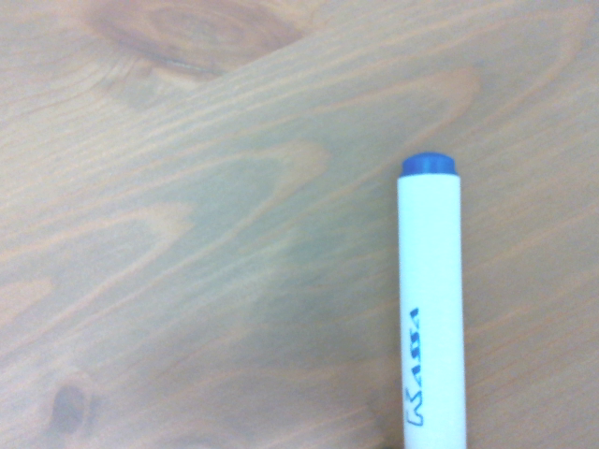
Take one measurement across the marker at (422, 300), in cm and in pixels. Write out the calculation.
Actual span ≈ 1.4 cm
Endpoints: (400, 301), (463, 299)
Span in pixels = sqrt((463 - 400)^2 + (301 - 299)^2) = 63 px
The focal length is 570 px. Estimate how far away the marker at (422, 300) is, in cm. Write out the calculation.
Distance = focal length * actual span / span in pixels = 570 * 1.4 / 63 = 12.7 cm
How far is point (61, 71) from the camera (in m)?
0.151
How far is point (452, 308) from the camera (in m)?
0.129
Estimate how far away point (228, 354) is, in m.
0.145
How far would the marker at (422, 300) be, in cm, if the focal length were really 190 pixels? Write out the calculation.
Distance = focal length * actual span / span in pixels = 190 * 1.4 / 63 = 4.2 cm
